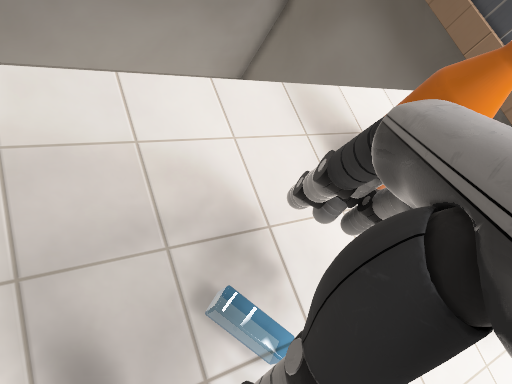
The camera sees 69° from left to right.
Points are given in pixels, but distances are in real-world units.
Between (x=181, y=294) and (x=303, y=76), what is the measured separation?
1281 mm

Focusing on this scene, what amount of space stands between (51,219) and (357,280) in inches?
9.18

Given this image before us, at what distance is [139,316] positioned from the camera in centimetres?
25.8

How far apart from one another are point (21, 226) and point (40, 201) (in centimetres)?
2.2

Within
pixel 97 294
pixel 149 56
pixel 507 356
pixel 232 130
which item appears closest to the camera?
pixel 97 294

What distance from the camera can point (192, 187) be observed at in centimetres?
32.8

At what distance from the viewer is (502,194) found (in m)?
0.087

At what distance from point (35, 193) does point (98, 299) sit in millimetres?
89

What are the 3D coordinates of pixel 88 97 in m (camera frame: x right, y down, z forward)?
(-0.145, -0.082, 0.322)

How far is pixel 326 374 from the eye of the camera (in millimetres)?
117

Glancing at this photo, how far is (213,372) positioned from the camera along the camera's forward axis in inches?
10.39

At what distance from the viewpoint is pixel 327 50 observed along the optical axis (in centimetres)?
131.1

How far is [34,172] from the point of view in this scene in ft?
0.889

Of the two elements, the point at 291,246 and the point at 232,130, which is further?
the point at 232,130

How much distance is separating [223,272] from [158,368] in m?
0.085

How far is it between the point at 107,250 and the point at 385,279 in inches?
8.77

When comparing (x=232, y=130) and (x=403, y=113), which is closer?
(x=403, y=113)

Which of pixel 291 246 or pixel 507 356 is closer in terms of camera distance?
pixel 291 246

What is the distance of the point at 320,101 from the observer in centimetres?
48.0

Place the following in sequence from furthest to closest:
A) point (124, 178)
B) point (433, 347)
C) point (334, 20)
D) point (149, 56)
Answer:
point (149, 56) > point (334, 20) > point (124, 178) > point (433, 347)

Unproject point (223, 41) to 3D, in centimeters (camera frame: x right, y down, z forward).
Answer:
(-13.3, -61.6, 151.8)

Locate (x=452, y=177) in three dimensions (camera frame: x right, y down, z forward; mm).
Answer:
(54, -4, 102)

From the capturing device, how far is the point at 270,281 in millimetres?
320
